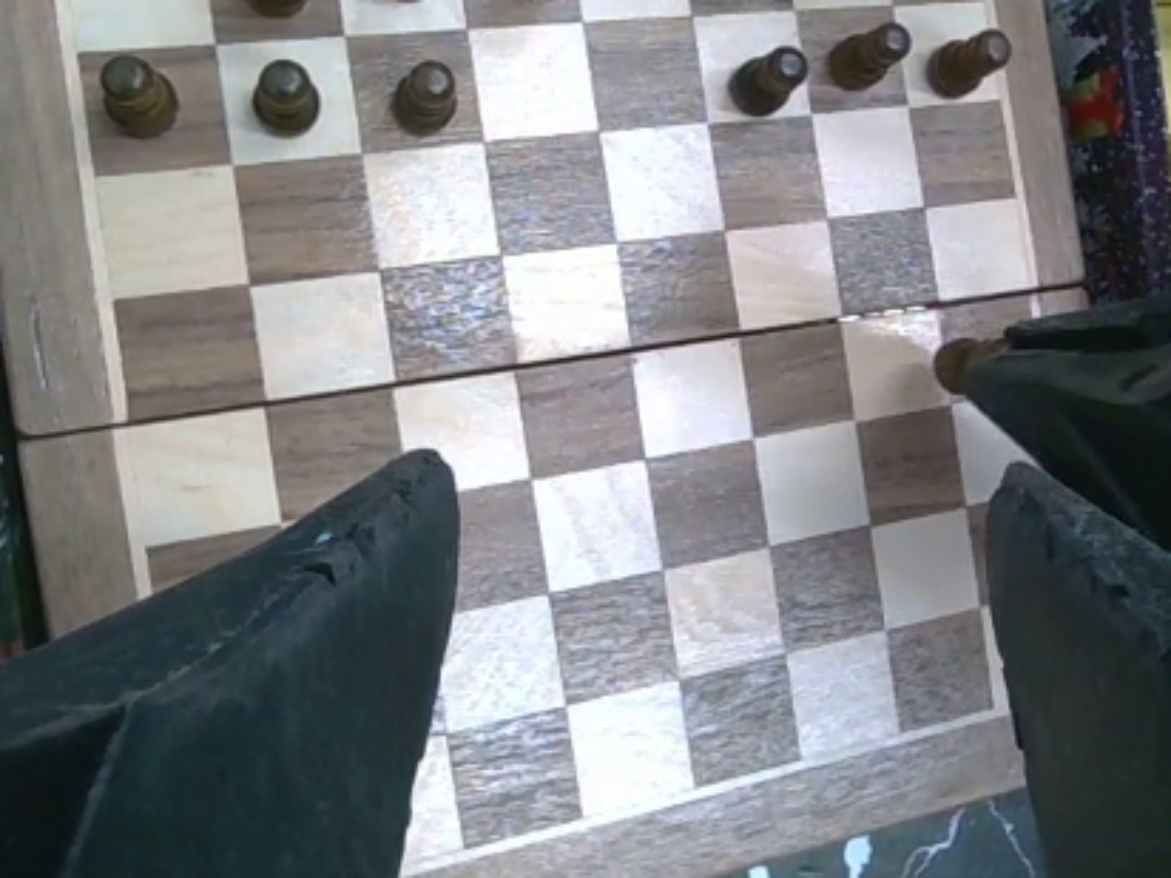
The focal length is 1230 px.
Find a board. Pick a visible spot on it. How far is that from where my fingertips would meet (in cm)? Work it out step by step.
Where the fingertips would meet: at (717, 485), depth ≈ 14.9 cm
Board: at (564, 308), depth ≈ 32.1 cm
Forward = object depth − fingertip depth = 32.1 − 14.9 = 17.2 cm
Right of the fingertips ≈ -4.3 cm
Down from the fingertips ≈ -2.6 cm
Distance = √(forward² + right² + down²) = √(17.2² + (-4.3)² + (-2.6)²) = 17.9 cm
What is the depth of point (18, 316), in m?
0.280
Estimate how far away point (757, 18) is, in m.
0.343
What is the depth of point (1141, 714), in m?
0.092
